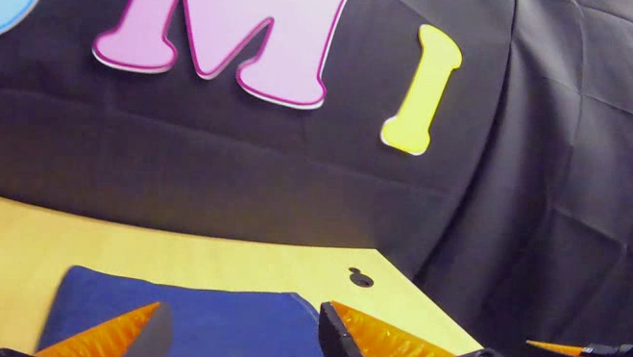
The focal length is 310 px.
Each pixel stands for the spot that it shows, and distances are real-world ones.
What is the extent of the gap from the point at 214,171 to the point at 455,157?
0.612 meters

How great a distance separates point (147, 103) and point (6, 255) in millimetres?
350

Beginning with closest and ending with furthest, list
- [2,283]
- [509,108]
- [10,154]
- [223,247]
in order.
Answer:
[2,283] < [10,154] < [223,247] < [509,108]

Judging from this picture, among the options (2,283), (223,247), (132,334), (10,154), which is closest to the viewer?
(132,334)

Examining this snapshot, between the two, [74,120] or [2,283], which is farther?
[74,120]

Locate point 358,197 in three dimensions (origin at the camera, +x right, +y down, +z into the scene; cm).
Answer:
(9.5, 4.8, 67.5)

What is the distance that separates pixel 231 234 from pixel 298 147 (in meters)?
0.235

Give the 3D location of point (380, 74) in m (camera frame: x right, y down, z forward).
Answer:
(0.130, -0.219, 0.547)

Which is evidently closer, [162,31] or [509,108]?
[162,31]

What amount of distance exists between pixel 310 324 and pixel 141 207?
36.3cm

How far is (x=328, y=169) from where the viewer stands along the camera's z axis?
59.7 cm

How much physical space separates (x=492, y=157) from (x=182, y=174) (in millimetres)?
849

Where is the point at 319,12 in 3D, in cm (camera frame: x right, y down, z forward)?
(1.9, -30.7, 43.8)

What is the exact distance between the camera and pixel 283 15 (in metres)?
0.415

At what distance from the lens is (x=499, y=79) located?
0.735m

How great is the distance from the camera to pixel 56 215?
0.399 meters

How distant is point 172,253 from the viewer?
1.555 ft

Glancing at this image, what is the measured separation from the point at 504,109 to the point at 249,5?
30.98 inches

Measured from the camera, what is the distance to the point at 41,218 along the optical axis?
0.369 metres

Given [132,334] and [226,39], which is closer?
[132,334]

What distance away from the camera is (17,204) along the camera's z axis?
1.176ft

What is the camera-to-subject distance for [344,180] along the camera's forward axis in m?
0.630

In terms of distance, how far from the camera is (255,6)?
0.389m
